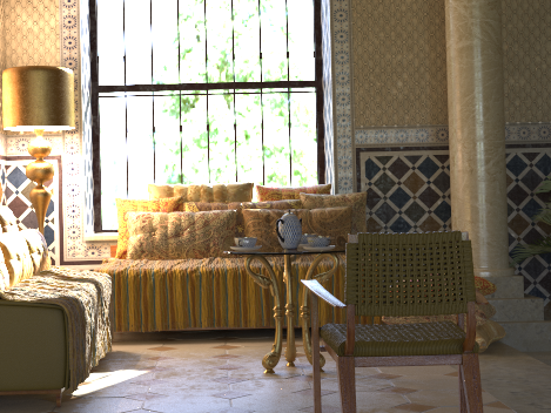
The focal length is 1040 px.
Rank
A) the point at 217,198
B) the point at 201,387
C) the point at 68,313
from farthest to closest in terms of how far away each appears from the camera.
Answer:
the point at 217,198 > the point at 201,387 > the point at 68,313

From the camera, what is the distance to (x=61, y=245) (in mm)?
11527

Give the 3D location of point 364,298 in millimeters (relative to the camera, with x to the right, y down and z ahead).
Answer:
(444, 460, 5258)

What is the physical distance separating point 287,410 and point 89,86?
6504 millimetres

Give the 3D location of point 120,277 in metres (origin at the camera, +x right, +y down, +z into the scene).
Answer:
(-1.54, 0.70, 10.27)

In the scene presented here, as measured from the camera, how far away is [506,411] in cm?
676

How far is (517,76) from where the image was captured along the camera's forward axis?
38.8 feet

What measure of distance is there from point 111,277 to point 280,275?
5.55ft

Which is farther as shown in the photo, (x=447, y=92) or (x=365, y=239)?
(x=447, y=92)

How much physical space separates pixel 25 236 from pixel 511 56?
6.02 metres

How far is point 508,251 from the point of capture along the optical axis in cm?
1105

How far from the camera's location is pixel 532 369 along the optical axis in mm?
8407

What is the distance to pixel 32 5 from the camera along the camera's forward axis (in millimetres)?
11495

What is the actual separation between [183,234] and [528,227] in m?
3.91

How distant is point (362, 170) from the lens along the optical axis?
11.7 meters

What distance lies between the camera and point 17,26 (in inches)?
452

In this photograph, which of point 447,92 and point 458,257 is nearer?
point 458,257

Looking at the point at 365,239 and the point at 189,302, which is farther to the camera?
the point at 189,302

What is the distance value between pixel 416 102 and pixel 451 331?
639 centimetres

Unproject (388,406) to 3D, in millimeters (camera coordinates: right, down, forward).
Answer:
(739, 1320, 6971)

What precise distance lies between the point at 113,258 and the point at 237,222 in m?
1.38

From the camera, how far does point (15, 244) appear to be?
8047mm

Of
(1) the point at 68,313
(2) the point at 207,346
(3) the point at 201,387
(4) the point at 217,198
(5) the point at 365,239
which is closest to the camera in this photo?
(5) the point at 365,239
